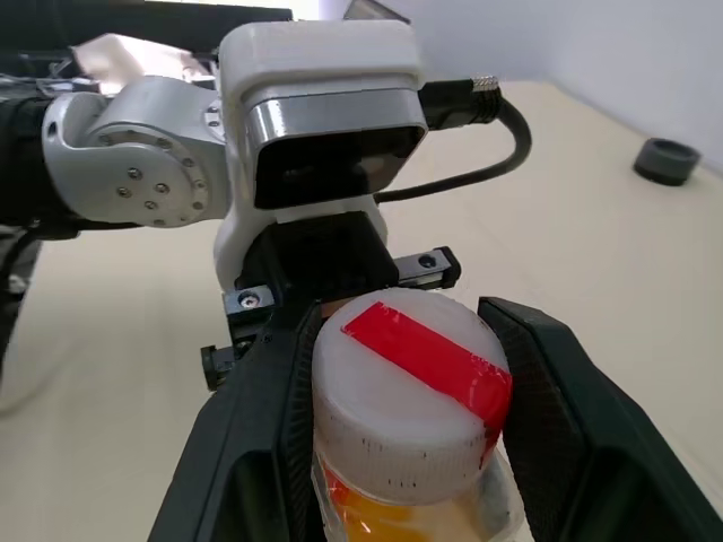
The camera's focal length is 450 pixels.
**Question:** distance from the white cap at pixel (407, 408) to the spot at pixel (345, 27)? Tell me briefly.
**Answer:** Around 0.081 m.

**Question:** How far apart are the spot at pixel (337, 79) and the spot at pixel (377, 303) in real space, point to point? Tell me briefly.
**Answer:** The distance is about 0.049 m.

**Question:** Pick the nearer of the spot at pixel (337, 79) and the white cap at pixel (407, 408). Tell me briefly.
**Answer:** The nearer one is the white cap at pixel (407, 408).

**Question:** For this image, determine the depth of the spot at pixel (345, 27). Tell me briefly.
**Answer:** About 0.097 m.

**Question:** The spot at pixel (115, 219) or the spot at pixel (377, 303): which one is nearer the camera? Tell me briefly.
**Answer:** It's the spot at pixel (377, 303).

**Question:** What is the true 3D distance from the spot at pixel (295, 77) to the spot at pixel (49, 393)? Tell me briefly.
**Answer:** Roughly 0.273 m in a straight line.

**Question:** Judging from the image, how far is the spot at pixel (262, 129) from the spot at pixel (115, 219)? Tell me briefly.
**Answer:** About 0.142 m.

